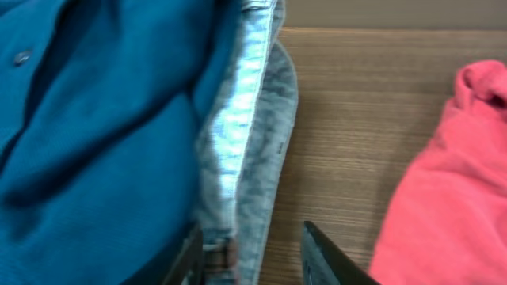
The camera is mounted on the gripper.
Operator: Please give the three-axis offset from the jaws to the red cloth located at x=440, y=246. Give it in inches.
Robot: 4.5 to the right, 2.0 down, 1.6 forward
